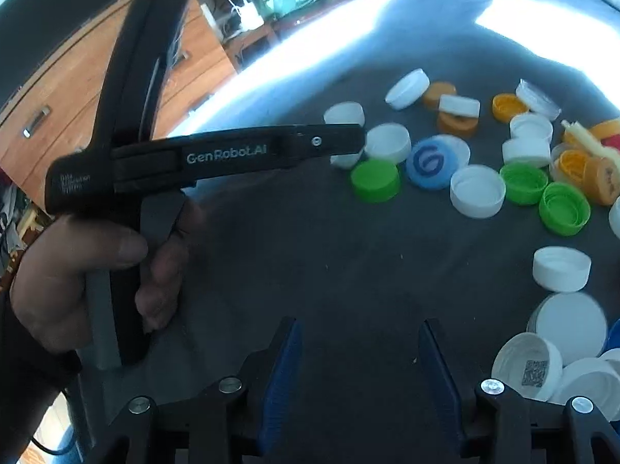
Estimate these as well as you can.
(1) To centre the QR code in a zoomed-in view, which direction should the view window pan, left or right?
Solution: right
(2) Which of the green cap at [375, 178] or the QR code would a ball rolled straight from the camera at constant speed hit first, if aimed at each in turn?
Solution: the QR code
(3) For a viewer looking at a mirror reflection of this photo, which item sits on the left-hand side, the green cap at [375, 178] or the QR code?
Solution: the QR code
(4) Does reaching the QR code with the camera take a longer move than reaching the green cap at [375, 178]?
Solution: no
